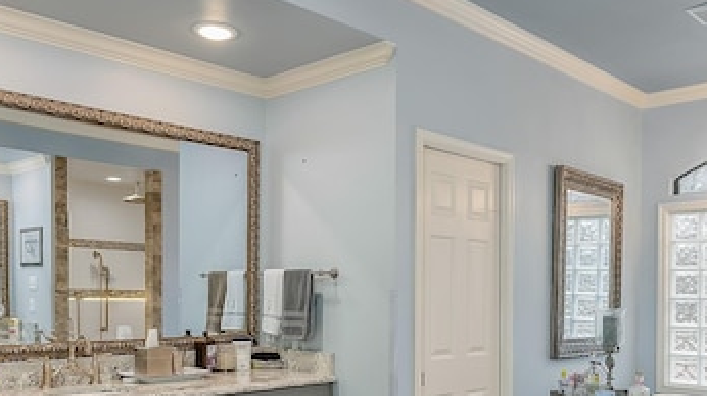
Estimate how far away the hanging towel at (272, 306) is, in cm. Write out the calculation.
Edges: (273, 268), (271, 336)
Physical span ≈ 35.7 cm
Apparent span = sqrt((273 - 271)^2 + (336 - 268)^2) = 68 px
Focal length ≈ 670 px
Distance from the camera = focal length * physical span / apparent span = 670 * 35.7 / 68 = 351.8 cm
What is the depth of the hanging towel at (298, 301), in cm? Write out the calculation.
Edges: (298, 269), (295, 341)
Physical span ≈ 36.8 cm
Apparent span = sqrt((298 - 295)^2 + (341 - 269)^2) = 72 px
Distance from the camera = focal length * physical span / apparent span = 670 * 36.8 / 72 = 342.4 cm
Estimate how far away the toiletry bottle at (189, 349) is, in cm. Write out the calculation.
Edges: (189, 327), (191, 366)
Physical span ≈ 19.8 cm
Apparent span = sqrt((191 - 189)^2 + (366 - 327)^2) = 39 px
Distance from the camera = focal length * physical span / apparent span = 670 * 19.8 / 39 = 340.2 cm
